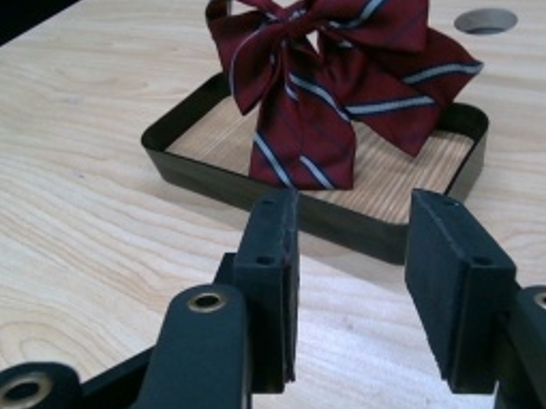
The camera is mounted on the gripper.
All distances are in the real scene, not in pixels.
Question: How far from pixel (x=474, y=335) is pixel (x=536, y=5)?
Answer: 0.395m.

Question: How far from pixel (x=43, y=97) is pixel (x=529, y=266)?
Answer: 0.445m.

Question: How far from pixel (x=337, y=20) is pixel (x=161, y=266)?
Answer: 0.159m.

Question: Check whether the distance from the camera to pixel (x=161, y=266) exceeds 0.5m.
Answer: No.

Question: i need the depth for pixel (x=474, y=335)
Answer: 0.074m.

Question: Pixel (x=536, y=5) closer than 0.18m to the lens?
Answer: No.

